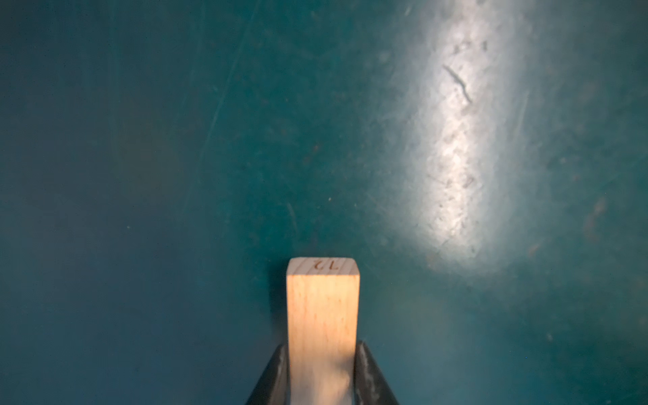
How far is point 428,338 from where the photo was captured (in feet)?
0.328

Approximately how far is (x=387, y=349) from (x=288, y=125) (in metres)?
0.096

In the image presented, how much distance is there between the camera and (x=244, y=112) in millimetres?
76

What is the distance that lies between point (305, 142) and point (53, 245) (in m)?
0.104

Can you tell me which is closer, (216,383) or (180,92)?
(180,92)

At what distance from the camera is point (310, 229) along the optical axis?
8.7 centimetres

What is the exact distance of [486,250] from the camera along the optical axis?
3.52 inches

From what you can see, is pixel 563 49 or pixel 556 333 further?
pixel 556 333

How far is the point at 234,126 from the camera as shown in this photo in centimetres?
7.7

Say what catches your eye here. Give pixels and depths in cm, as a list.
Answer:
- plain plank (322,305): 7.7 cm

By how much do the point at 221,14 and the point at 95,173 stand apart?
0.067 m

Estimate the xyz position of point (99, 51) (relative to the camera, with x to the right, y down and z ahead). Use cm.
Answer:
(-6.8, -5.0, 7.1)

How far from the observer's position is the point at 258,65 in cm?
7.2

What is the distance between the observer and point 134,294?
0.093 m

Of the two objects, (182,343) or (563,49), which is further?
(182,343)

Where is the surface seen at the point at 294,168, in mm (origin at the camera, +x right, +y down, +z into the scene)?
(-9, -18, 81)

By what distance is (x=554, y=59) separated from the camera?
73mm

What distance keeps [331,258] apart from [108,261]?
88mm
